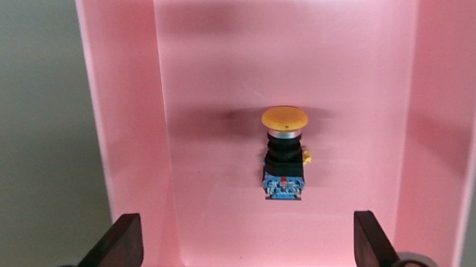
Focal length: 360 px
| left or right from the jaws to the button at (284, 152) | Right |
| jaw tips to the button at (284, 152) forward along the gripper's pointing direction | 14.2 cm |
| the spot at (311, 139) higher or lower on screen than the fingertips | Higher |
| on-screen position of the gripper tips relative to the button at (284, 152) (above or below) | Below |
